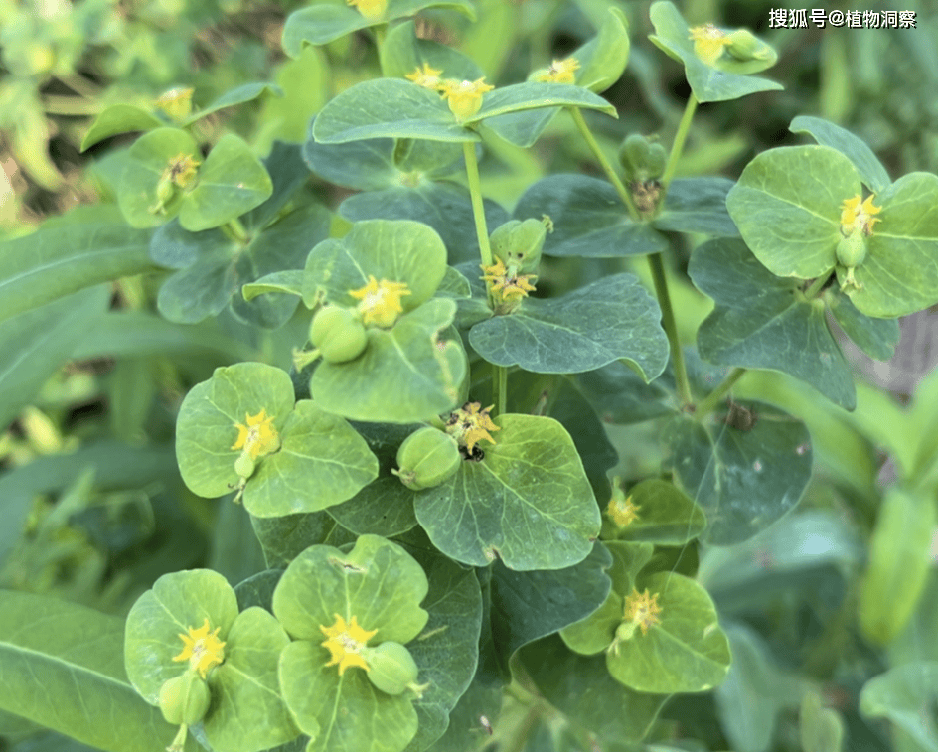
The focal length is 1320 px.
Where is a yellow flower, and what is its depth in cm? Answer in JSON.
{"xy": [380, 301], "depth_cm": 9.6}
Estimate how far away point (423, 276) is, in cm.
9.8
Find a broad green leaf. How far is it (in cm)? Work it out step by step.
Position in the image: (578, 330)
Endpoints: (469, 340), (660, 324)
Size in the image = √((660 - 469)² + (340 - 324)²) = 192 px
True size ≈ 1.5 cm
Depth = focal length × true size / size in the image = 1320 × 1.5 / 192 = 10.3 cm
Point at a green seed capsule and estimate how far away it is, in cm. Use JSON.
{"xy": [427, 459], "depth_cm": 10.0}
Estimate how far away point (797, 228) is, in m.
0.11
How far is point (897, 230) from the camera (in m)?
0.11
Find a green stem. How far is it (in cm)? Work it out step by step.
Position in the image: (670, 327)
Endpoints: (654, 253), (688, 404)
Size in the image = √((688 - 654)² + (404 - 253)²) = 155 px
True size ≈ 1.5 cm
Depth = focal length × true size / size in the image = 1320 × 1.5 / 155 = 12.8 cm
